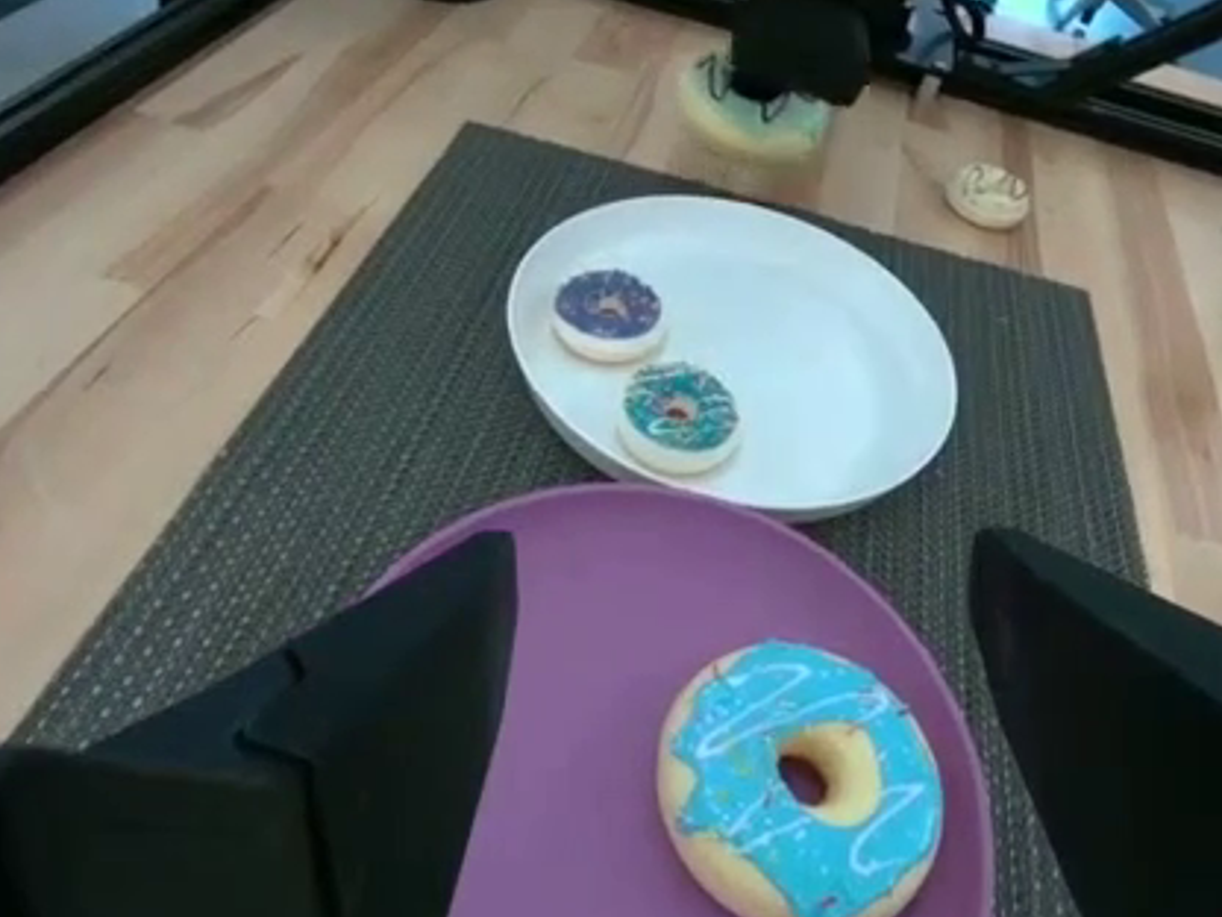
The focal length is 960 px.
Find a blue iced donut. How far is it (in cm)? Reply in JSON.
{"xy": [812, 862], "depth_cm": 24.4}
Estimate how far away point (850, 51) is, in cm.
41.7
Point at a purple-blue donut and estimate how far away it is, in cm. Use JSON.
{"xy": [609, 304], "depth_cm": 41.0}
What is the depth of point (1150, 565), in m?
0.392
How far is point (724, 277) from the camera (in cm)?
46.7
